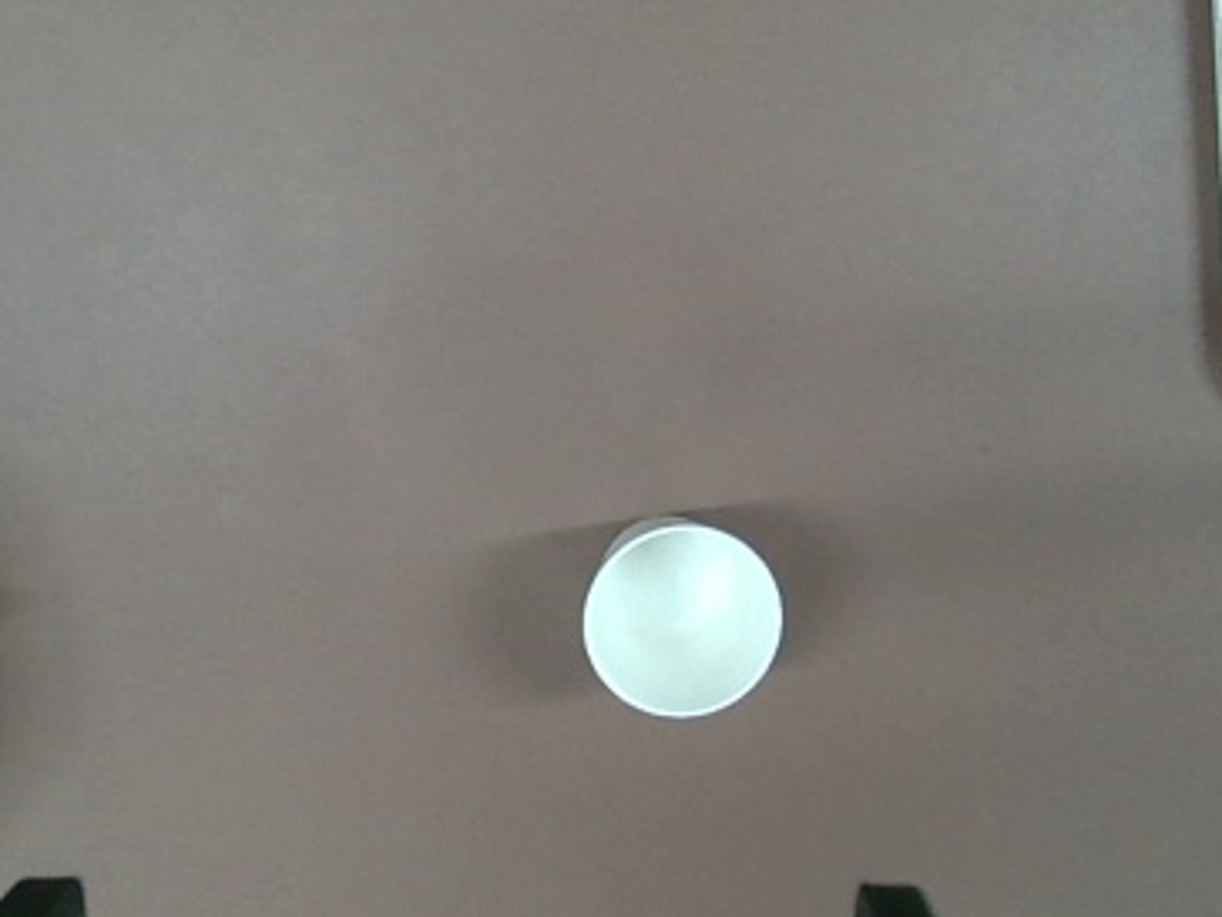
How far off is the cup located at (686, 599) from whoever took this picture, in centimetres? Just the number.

53.8

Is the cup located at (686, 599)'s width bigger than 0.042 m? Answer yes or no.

Yes.

